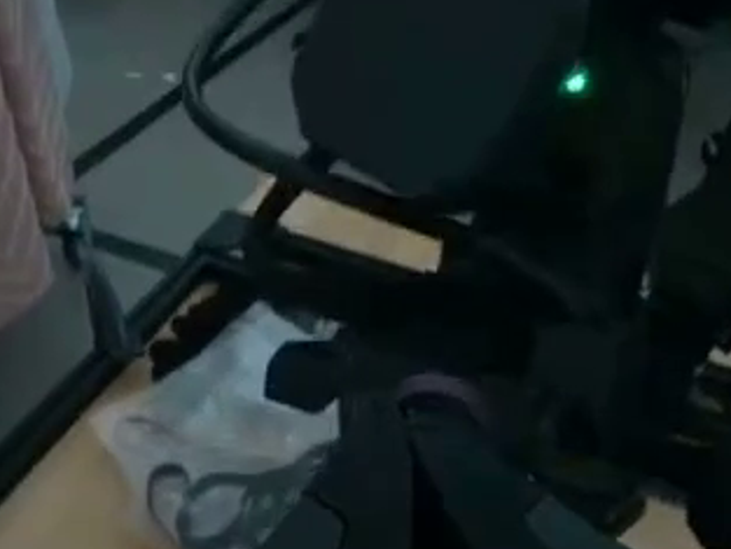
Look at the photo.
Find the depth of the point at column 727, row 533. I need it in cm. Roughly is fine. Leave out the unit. 18
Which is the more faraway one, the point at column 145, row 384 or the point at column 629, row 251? point at column 145, row 384
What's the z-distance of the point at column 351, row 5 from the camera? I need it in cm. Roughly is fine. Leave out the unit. 17
